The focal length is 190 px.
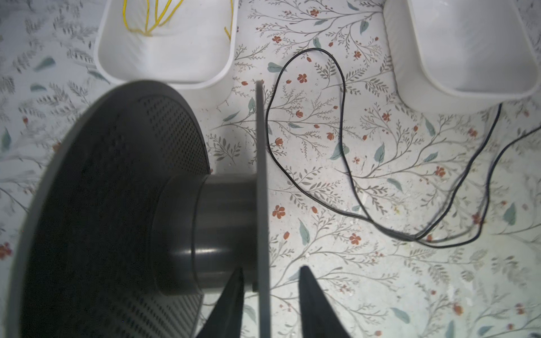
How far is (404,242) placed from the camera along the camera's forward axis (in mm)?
251

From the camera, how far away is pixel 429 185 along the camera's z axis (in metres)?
0.27

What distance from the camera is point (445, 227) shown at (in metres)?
0.26

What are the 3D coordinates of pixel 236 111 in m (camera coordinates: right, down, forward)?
(-0.051, -0.080, 0.284)

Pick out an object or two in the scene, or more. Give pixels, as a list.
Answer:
- spool (117, 205)
- cable (315, 49)

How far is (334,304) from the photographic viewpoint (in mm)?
229

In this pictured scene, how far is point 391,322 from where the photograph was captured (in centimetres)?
22.8

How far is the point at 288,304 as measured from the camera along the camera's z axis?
0.743 ft

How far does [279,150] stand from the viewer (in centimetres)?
27.3

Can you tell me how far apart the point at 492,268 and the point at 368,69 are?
31.2cm

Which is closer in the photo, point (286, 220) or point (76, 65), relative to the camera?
point (286, 220)

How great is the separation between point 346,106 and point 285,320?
28.5 cm

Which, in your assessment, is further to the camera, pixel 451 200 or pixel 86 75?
pixel 86 75

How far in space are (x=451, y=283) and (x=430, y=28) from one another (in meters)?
0.39

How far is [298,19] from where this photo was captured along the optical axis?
33.3cm

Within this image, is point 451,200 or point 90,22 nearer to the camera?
point 451,200

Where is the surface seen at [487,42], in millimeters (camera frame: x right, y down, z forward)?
(345, -190, 303)

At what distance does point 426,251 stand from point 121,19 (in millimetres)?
496
